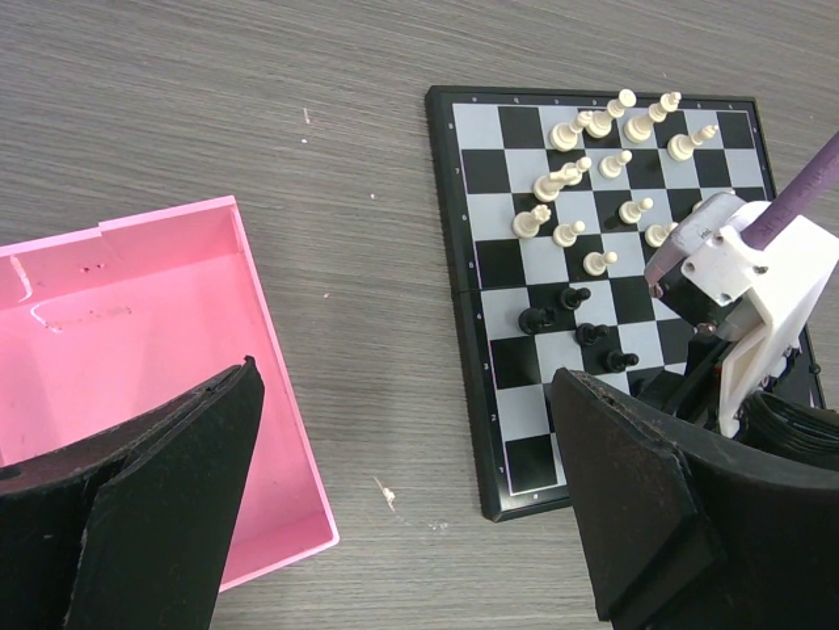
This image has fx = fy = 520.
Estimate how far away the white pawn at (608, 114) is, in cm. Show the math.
Physical size ~ 3.7 cm
Endpoints: (590, 134), (631, 92)
Apparent size = sqrt((631 - 590)**2 + (134 - 92)**2) = 59 px
Depth = focal length * physical size / apparent size = 520 * 3.7 / 59 = 32.6 cm
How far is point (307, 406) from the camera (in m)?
0.30
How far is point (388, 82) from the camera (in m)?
0.35
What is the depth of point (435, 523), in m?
0.31
